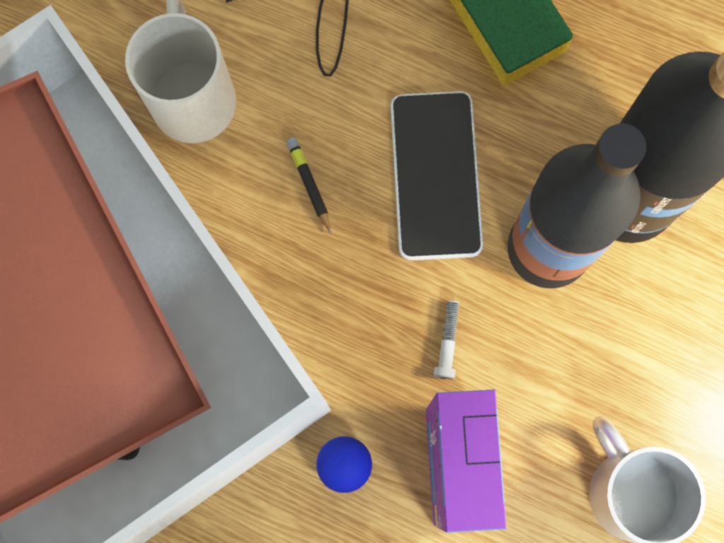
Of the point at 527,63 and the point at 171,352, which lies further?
the point at 527,63

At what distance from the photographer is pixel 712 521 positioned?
953mm

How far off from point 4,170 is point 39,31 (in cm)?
13.0

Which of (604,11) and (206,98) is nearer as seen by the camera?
(206,98)

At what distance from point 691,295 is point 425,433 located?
0.876ft

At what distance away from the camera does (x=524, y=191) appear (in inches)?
39.78

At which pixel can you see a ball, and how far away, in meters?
(343, 464), 0.918 meters

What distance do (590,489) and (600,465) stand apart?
22mm

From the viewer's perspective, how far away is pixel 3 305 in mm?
880

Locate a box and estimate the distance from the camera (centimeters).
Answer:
(465, 462), 78.9 centimeters

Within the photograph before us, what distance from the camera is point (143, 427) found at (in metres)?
0.91

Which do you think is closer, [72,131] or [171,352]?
[171,352]

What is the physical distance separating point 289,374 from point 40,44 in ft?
1.17

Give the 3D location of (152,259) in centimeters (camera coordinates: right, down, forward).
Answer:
(-18.9, -1.1, 99.9)

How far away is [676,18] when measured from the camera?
1.04 m

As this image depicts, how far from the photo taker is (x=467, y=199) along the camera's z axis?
1001 mm

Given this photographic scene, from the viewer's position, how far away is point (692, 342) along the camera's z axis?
982mm

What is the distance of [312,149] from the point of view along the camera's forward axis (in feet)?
3.35

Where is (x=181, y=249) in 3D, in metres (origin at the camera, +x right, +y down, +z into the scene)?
(-0.163, -0.019, 1.001)
